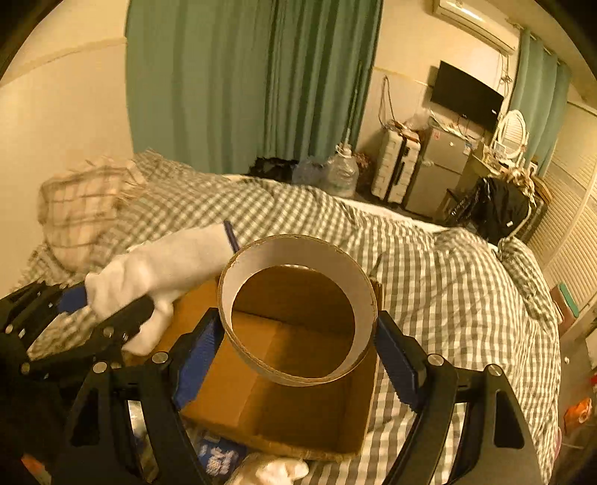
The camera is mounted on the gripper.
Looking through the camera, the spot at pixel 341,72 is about one thousand five hundred sixty millimetres away.
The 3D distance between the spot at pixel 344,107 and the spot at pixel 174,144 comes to one thousand five hundred twenty-three millimetres.
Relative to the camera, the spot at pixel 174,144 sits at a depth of nine hundred eighteen millimetres.
